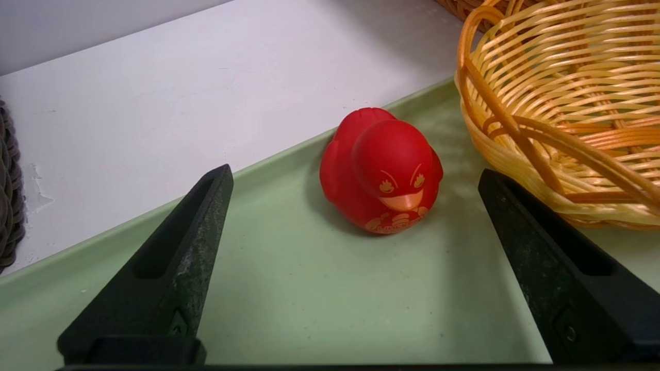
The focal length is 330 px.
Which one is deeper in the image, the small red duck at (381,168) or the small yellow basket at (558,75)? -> the small yellow basket
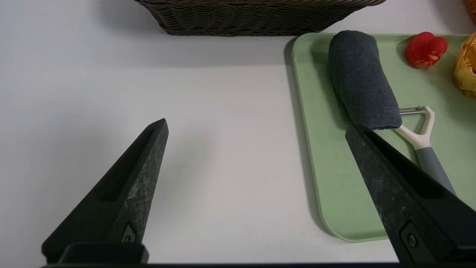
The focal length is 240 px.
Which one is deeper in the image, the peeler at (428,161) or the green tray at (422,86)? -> the green tray
